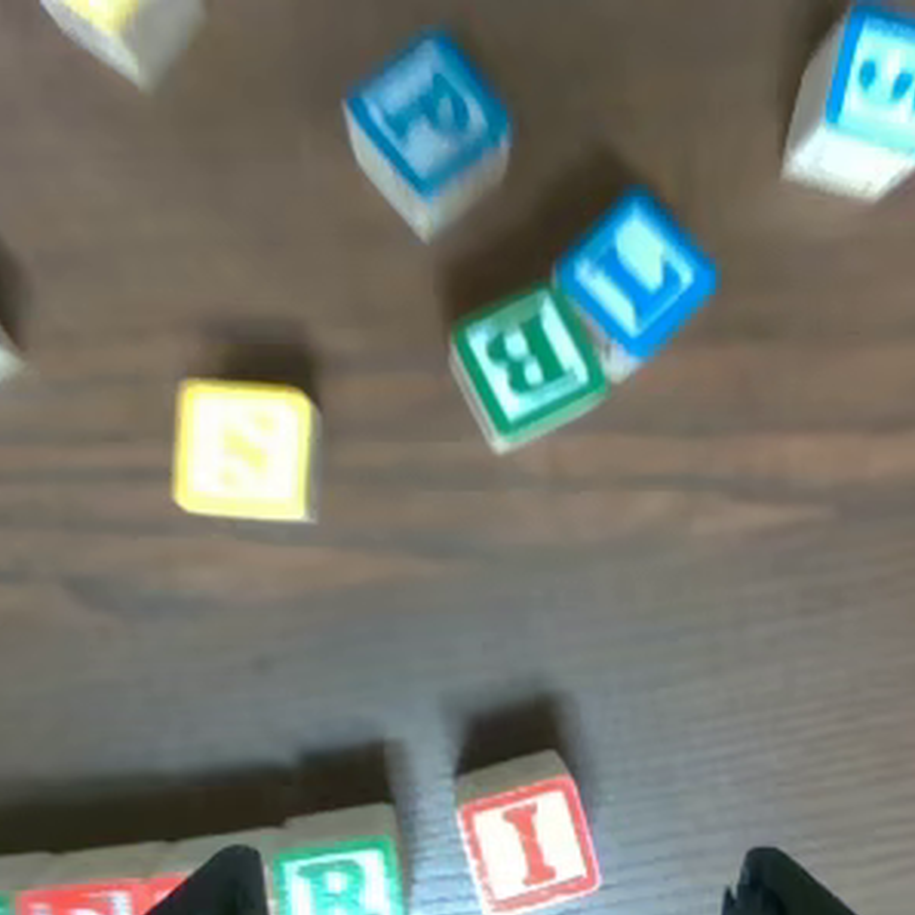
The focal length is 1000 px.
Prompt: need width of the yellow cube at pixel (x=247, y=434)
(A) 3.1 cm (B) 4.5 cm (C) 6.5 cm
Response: A

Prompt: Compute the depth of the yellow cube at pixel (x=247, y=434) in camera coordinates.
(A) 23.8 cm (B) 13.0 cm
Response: A

